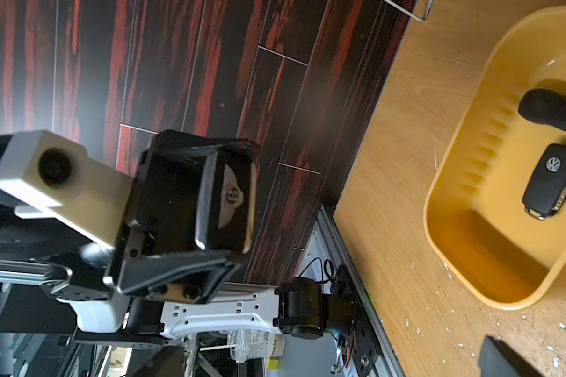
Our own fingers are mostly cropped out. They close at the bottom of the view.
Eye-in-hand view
### How far should the hand move laterally to line up with the car key seen at (230, 197), in meters? Round it. Count right as positive.
-0.06

### Tell me how much farther the gripper must advance to line up with the car key seen at (230, 197). [meters] Round it.
0.11

